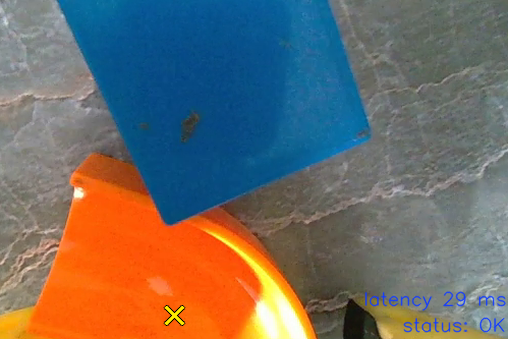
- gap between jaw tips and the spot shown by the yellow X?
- Around 17 millimeters.
